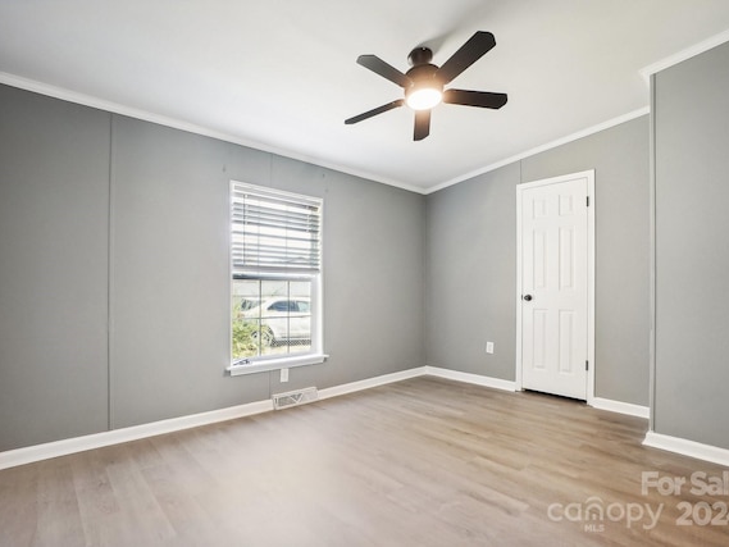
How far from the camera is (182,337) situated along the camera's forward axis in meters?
3.08

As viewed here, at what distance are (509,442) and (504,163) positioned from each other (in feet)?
9.85

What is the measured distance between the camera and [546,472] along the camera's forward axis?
7.65 feet

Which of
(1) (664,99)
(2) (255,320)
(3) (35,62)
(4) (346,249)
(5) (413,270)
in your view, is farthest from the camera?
(5) (413,270)

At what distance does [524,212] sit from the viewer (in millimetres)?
4150

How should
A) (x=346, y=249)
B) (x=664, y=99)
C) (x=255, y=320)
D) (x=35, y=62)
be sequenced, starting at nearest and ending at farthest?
(x=35, y=62) < (x=664, y=99) < (x=255, y=320) < (x=346, y=249)

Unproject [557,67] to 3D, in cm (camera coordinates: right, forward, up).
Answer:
(133, 257, 141)

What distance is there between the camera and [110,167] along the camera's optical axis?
9.13 feet

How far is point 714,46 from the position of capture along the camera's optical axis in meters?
2.47

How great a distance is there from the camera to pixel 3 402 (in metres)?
2.37

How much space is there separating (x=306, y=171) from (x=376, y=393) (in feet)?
8.27

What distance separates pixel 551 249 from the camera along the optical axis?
395 centimetres

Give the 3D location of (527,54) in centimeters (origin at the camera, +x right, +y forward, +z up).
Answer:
(104, 240, 140)

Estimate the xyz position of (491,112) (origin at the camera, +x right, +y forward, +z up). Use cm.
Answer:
(106, 314, 135)

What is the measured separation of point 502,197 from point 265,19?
3196 mm

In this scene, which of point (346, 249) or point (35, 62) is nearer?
point (35, 62)

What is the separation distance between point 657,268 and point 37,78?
4459 millimetres

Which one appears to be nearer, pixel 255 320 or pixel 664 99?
pixel 664 99

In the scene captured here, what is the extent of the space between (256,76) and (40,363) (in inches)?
94.3

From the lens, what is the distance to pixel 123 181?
2.84m

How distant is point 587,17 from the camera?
6.91 feet

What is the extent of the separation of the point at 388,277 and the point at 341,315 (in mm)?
881

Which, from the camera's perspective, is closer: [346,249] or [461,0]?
[461,0]
